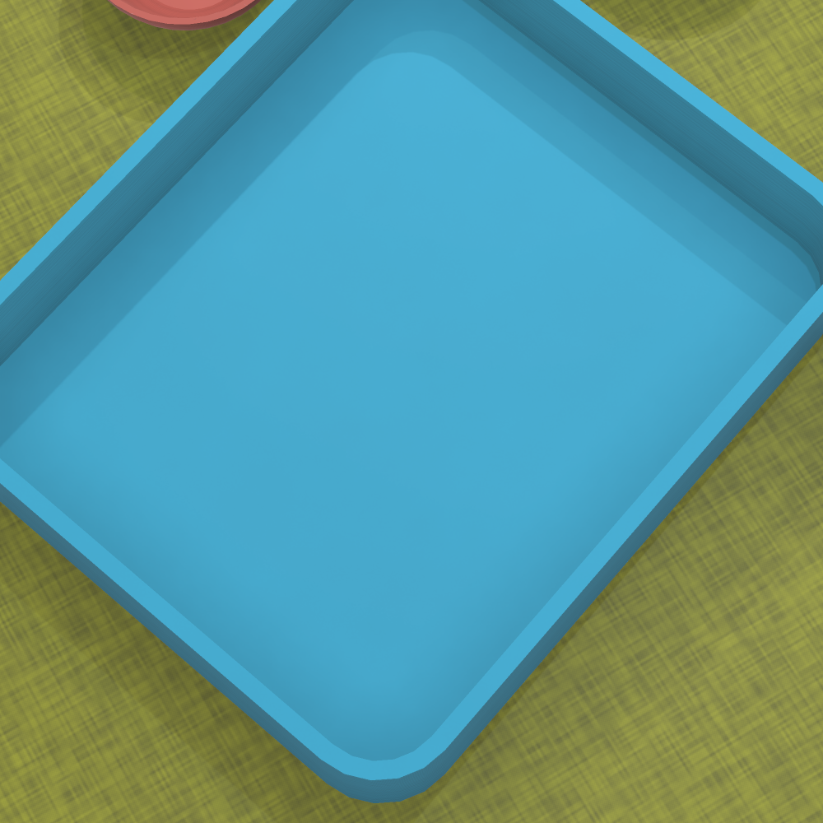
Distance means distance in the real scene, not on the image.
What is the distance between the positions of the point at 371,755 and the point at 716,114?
29.9cm

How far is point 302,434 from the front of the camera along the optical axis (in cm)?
103.3

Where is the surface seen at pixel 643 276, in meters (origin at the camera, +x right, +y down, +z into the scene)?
(0.099, -0.058, 1.055)

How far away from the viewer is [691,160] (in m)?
1.070

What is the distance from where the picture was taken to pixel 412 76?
1.086 metres

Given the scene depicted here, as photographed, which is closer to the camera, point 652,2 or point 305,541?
point 305,541

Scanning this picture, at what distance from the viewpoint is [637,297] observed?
41.40 inches

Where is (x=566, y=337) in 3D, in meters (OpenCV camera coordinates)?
(0.066, -0.032, 1.046)

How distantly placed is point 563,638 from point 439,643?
2.00 inches

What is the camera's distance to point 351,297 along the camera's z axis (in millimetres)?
1053

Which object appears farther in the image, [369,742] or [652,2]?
[652,2]

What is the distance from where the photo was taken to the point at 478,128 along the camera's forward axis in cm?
107.7

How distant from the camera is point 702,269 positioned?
1055 mm

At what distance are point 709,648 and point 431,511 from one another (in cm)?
12.7

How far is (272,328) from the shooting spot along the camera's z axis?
1049 millimetres

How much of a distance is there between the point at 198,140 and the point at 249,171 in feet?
0.091

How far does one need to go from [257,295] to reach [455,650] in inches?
6.93

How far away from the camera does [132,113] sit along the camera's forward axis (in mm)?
1085

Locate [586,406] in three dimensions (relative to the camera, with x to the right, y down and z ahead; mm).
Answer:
(73, -2, 1036)

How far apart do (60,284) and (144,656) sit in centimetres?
16.1
